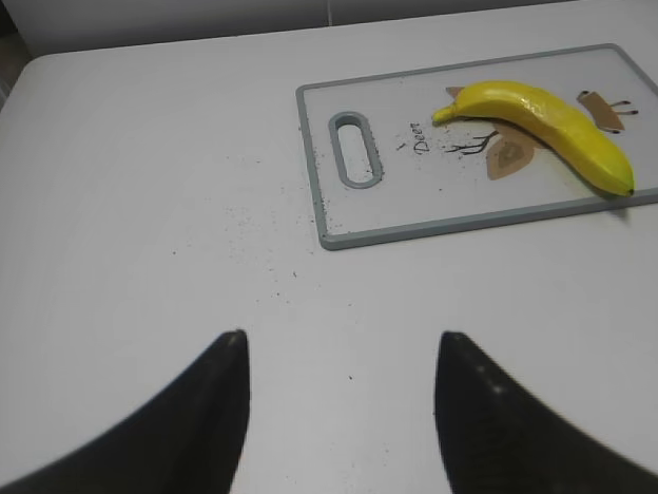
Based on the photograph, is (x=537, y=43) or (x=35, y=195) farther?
(x=537, y=43)

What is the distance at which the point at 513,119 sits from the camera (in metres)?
0.482

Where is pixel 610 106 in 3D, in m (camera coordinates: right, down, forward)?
(0.274, -0.137, 0.504)

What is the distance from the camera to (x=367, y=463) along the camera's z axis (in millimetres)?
323

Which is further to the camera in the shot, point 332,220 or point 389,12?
point 389,12

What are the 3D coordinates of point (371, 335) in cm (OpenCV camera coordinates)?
(3.1, 6.4, 37.6)

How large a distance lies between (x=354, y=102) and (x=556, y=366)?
321mm

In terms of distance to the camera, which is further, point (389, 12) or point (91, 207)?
point (389, 12)

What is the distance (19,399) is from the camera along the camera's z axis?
36.3cm

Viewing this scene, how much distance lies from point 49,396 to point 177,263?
0.423ft

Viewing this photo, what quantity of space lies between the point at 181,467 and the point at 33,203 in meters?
0.482

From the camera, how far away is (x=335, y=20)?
0.688 metres

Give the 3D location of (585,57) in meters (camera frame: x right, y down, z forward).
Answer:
(0.278, -0.205, 0.558)

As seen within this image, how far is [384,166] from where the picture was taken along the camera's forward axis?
0.475 metres

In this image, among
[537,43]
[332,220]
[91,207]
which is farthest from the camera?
[537,43]

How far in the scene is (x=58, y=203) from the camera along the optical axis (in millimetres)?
478

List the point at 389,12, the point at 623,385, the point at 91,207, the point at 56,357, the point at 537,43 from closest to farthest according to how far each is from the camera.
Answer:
the point at 623,385, the point at 56,357, the point at 91,207, the point at 537,43, the point at 389,12

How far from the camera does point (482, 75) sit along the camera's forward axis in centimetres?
55.0

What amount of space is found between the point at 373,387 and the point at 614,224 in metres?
0.243

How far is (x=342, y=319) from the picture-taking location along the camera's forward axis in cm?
38.6

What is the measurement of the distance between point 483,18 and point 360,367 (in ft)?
1.573

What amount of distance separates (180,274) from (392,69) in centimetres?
33.1

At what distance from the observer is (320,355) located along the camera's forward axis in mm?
370
